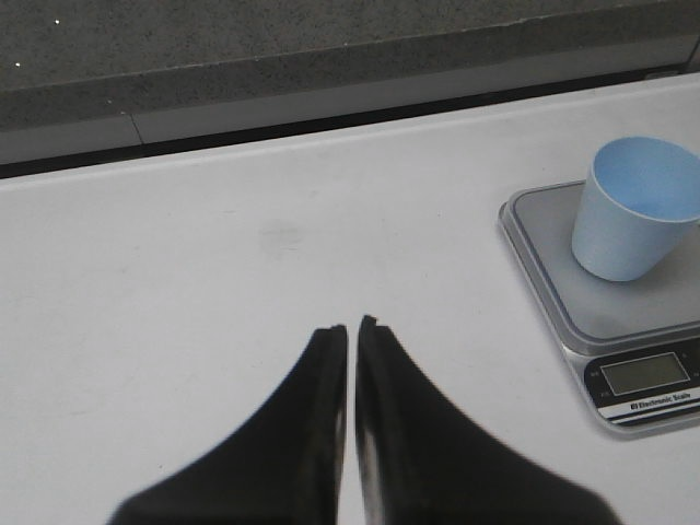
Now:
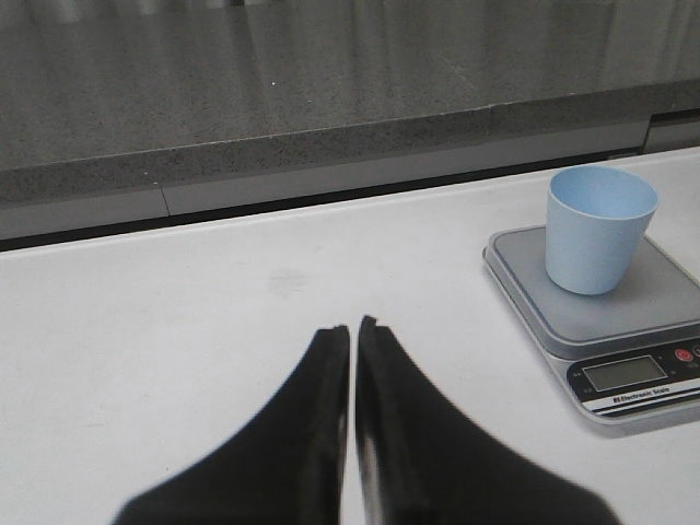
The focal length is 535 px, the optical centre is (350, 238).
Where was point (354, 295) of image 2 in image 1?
[355, 257]
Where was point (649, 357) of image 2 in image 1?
[672, 354]
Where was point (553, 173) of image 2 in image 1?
[583, 96]
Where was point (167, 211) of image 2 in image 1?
[140, 139]
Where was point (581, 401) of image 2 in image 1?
[596, 406]
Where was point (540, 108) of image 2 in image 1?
[580, 23]
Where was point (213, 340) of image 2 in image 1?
[201, 311]
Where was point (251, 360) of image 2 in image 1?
[243, 337]
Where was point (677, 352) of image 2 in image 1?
out of view
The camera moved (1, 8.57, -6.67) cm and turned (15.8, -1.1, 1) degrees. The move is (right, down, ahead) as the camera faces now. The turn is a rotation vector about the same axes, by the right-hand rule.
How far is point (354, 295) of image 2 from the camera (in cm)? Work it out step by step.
Match in image 1: (355, 257)
Lens distortion: small
With the camera's turn undone = (355, 257) rotated by (-15.8, 1.1, -1) degrees = (368, 410)
Disparity in y = 410 - 295 = 115 px
Pixels from centre = 410 - 238 = 172 px
Depth = (focal length * move down - pixels from centre * move ahead) / disparity = (535 * 8.57 - 172 * (-6.67)) / 115 = (4584.95 - (-1147.24)) / 115 = 5732.19 / 115 = 49.8 cm
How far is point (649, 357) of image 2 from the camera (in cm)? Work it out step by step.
Match in image 1: (672, 354)
Lens distortion: small
With the camera's turn undone = (672, 354) rotated by (-15.8, 1.1, -1) degrees = (725, 519)
Disparity in y = 519 - 357 = 162 px
Pixels from centre = 519 - 238 = 281 px
Depth = (focal length * move down - pixels from centre * move ahead) / disparity = (535 * 8.57 - 281 * (-6.67)) / 162 = (4584.95 - (-1874.27)) / 162 = 6459.22 / 162 = 39.9 cm
